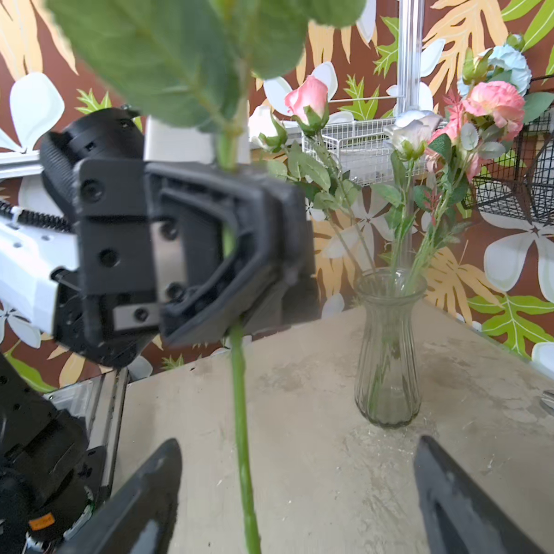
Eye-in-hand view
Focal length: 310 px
**Does the TCP fall short of the pink flower @ (493, 99) after 10 centimetres along its heading?**
Yes

**Range to the vase @ (386, 387)? Use centimetres. Leave out the unit.**
46.2

**left/right distance from the fingertips to the pink flower @ (493, 99)
Use centimetres.**
right by 21.1

**Is moving up or moving down in the wrist cam view what aims the gripper at the pink flower @ (493, 99)?**
up

